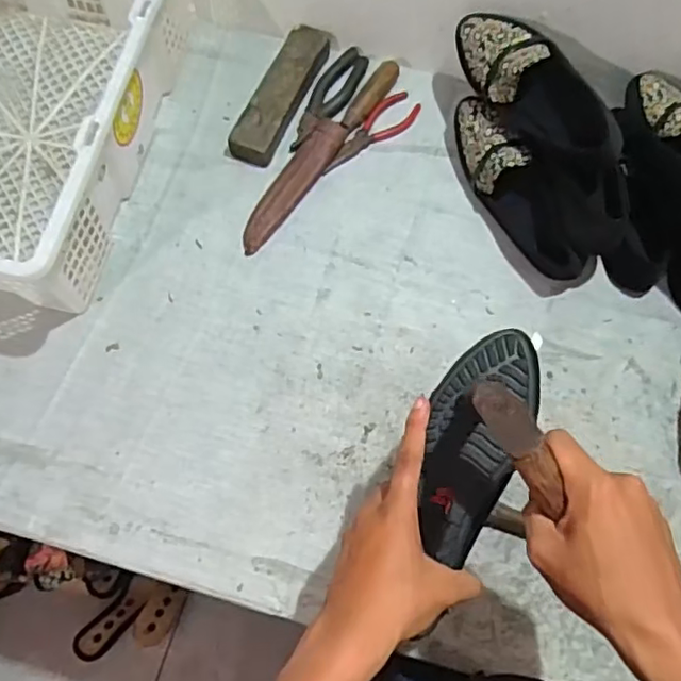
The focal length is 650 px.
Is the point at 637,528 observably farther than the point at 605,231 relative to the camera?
No

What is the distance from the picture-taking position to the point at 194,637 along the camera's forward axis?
1.322m

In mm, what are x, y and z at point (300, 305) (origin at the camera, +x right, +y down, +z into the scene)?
(-46, -40, 744)

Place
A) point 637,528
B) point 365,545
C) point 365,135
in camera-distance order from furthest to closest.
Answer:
point 365,135 > point 365,545 > point 637,528

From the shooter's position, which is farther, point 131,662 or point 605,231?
point 131,662

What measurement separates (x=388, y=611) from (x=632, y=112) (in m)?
0.601

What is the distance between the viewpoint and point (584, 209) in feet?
2.322

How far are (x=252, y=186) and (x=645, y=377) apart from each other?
1.688 feet

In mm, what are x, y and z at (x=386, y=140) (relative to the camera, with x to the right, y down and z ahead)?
(59, -256, 832)

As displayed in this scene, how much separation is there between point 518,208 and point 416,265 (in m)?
0.137

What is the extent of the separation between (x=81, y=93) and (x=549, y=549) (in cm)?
79.5

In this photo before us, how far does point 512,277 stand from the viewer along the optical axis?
2.496 feet

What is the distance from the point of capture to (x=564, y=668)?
60.3 centimetres

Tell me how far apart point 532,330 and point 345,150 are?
0.322 meters

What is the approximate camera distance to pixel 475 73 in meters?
0.744

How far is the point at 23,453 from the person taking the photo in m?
0.681

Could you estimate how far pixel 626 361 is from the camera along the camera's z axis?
0.725m

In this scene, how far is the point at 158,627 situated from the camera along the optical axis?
1269mm

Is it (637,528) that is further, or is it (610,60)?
(610,60)

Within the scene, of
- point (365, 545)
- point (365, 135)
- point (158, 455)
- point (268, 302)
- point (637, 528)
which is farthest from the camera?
point (365, 135)

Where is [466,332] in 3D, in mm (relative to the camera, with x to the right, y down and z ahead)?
(142, -9, 733)

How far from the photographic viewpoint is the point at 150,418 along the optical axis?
2.271ft

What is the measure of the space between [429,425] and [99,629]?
1052 mm
